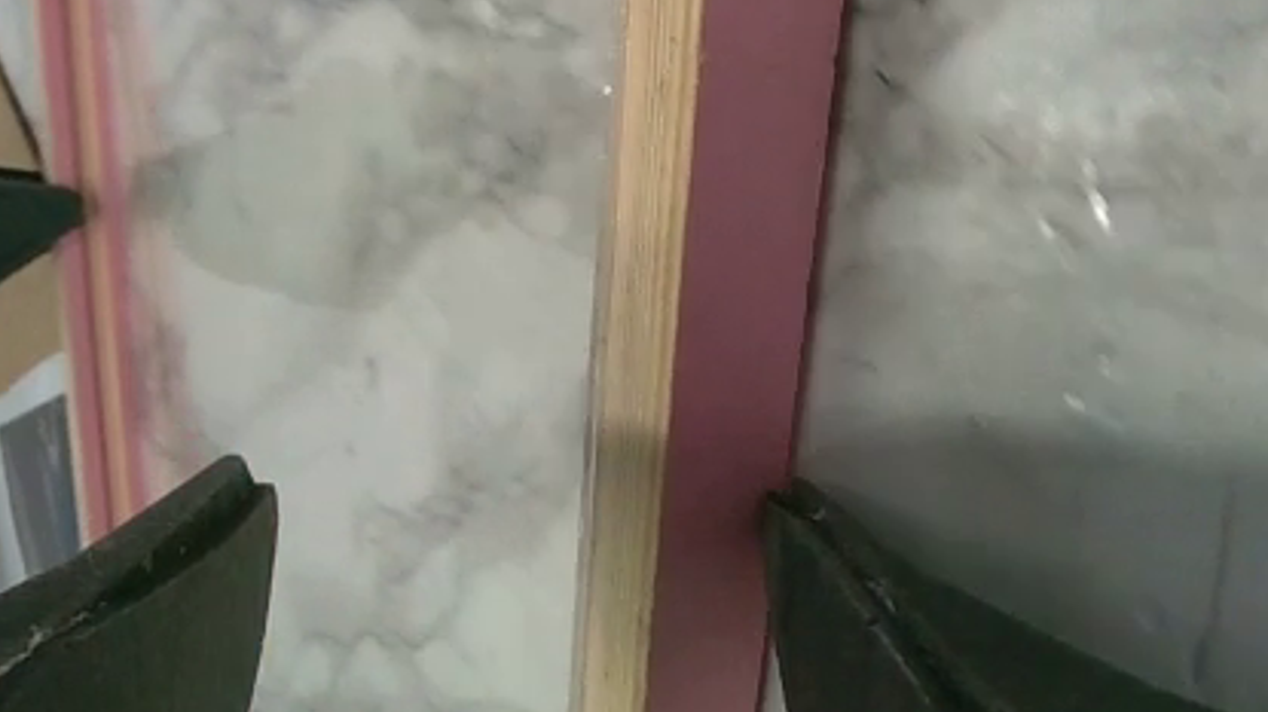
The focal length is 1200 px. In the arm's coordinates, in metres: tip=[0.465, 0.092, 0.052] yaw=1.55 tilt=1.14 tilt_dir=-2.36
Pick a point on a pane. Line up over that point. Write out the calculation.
Pane: pixel (359, 29)
Spot straight below the gripper: (577, 493)
Offset right in the picture ≈ -0.101 m
Offset up in the picture ≈ 0.066 m
Picture right, in the arm's axes = (cos(yaw), sin(yaw)) = (cos(1.55), sin(1.55)) = (0.021, 1.000)
Picture up, in the arm's axes = (-sin(yaw), cos(yaw)) = (-1.000, 0.021)
Move = offset right × picture right + offset up × picture up = -0.101 × (0.021, 1.000) + 0.066 × (-1.000, 0.021) = (-0.068, -0.100) m
Goal = tip + move = (0.465, 0.092) + (-0.068, -0.100) = (0.397, -0.008) m
Distance to move = √((-0.068)² + (-0.100)²) = 0.121 m
Lined up to begin with (within 0.02 m)? 0.121 ≥ 0.02, so no
